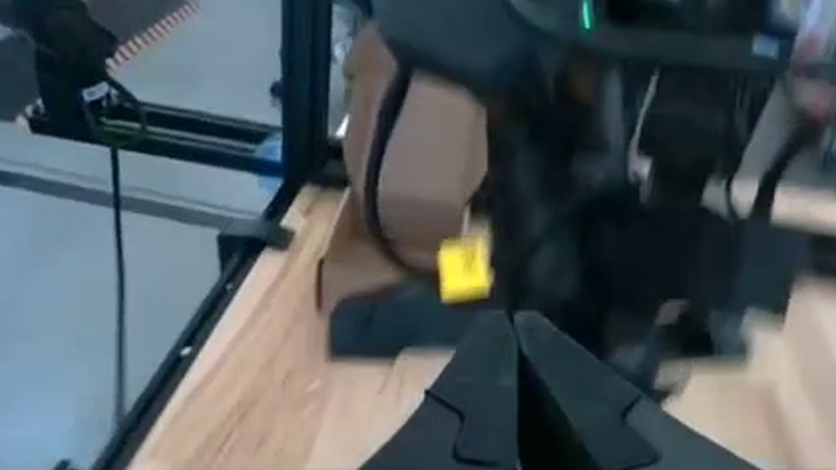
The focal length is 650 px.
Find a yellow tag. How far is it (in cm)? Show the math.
Location: (462, 251)
Edges: (438, 268), (490, 268)
Size in pixels = 490 - 438 = 52 px
True size: about 1.5 cm
Depth = focal length * true size / size in pixels = 650 * 1.5 / 52 = 18.8 cm
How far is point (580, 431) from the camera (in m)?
0.07
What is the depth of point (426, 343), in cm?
18.1
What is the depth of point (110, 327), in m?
1.43
